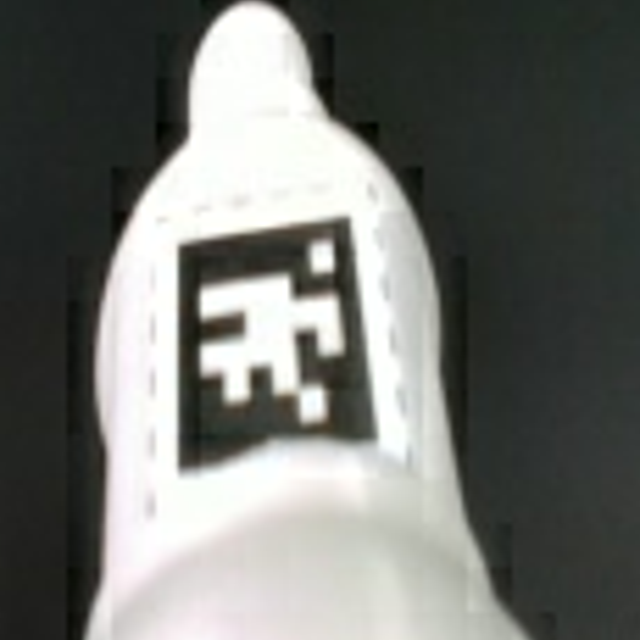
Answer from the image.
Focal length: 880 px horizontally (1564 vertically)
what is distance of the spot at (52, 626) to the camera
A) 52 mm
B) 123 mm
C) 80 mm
B) 123 mm
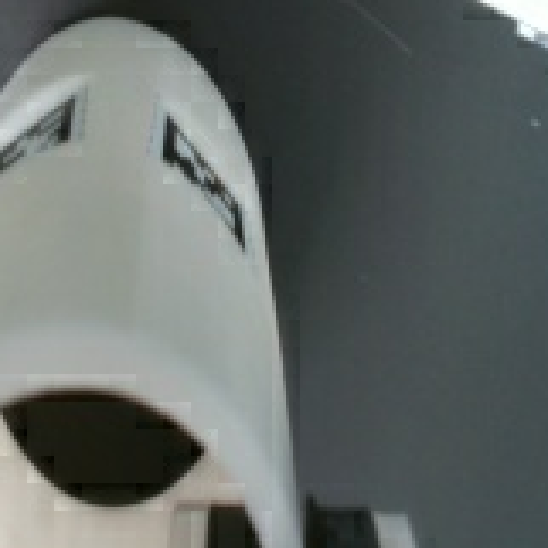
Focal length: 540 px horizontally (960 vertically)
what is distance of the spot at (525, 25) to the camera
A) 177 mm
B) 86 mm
A) 177 mm
